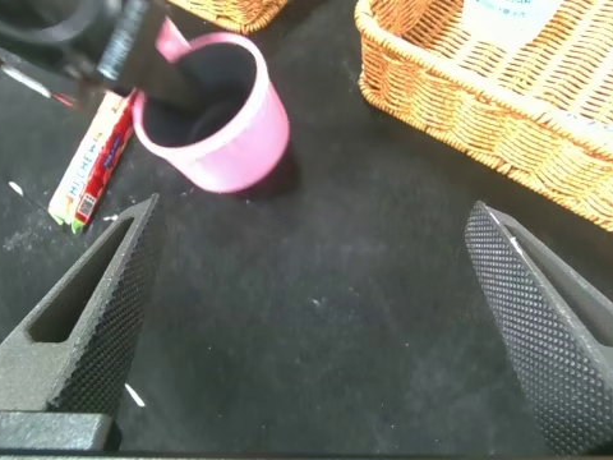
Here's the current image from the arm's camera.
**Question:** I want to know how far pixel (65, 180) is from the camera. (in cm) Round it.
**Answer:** Close to 32 cm.

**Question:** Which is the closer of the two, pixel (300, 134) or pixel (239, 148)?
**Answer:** It's pixel (239, 148).

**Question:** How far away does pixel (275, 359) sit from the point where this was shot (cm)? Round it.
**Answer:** I'd say 26 cm.

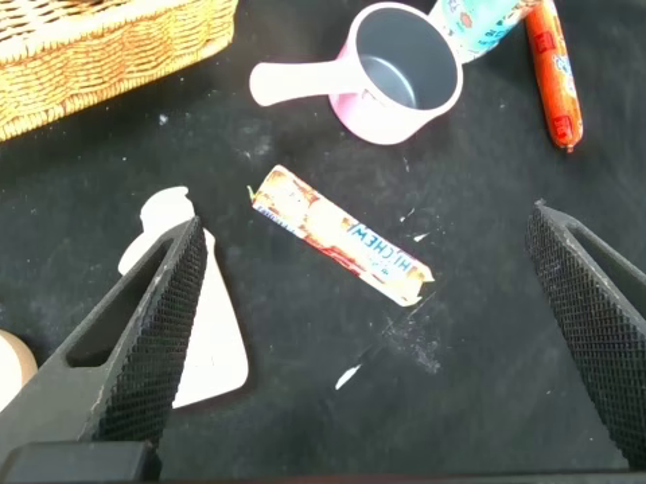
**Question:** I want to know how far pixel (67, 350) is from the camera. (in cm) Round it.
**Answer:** Close to 8 cm.

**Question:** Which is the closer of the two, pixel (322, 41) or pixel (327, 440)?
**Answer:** It's pixel (327, 440).

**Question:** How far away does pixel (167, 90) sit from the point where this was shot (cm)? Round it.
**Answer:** I'd say 28 cm.

